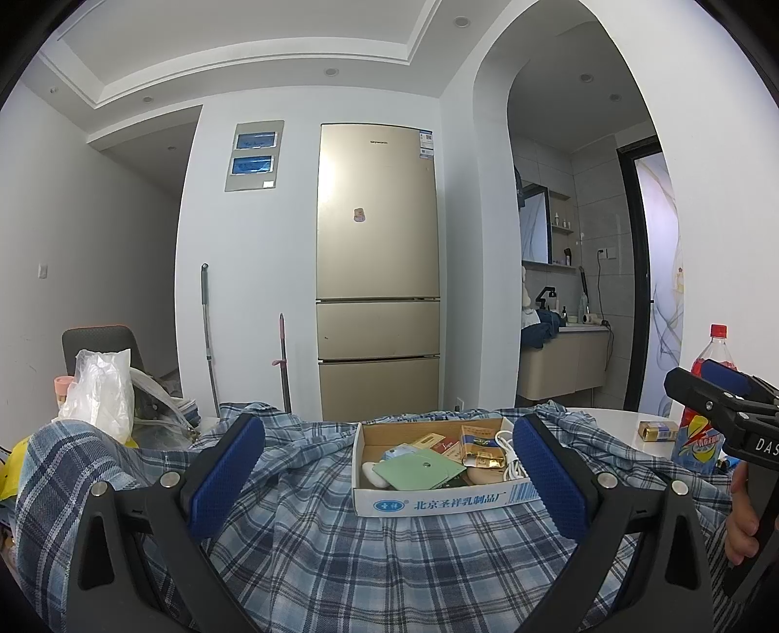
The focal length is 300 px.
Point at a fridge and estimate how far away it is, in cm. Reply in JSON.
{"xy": [377, 214], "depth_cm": 119.6}
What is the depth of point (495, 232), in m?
1.400
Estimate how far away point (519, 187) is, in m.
1.476
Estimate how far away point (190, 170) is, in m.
1.417
